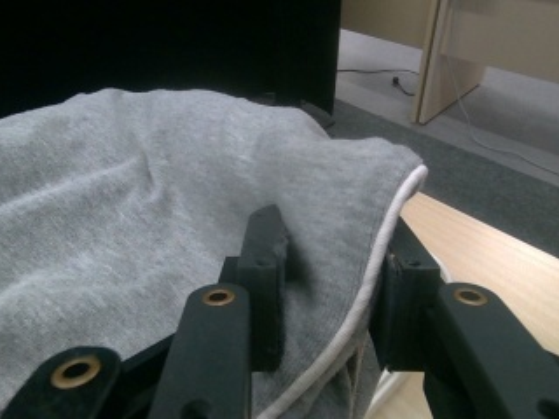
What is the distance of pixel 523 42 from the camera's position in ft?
4.357

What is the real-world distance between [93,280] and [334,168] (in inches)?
3.24

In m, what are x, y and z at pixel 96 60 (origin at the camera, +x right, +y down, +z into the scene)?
(-0.520, -0.426, 1.085)

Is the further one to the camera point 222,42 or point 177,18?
point 222,42

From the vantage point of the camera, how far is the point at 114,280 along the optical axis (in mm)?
120

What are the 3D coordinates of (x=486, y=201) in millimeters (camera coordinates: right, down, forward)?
(757, -29, 1369)

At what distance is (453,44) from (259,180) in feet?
5.568

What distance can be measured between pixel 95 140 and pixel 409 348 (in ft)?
0.500

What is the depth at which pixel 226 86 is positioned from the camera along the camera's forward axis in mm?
1419

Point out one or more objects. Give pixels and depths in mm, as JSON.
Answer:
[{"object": "white drawstring", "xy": [379, 262], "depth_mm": 79}]

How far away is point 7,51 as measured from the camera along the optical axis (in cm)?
94.4

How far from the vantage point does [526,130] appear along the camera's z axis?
164.3cm

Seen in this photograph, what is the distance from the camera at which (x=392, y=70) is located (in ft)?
7.056

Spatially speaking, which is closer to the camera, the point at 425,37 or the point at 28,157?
the point at 28,157

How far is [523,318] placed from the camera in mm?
329

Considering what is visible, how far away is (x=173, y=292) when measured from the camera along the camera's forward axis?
119 millimetres

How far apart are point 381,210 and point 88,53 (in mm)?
1207

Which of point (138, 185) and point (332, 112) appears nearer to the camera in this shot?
point (138, 185)
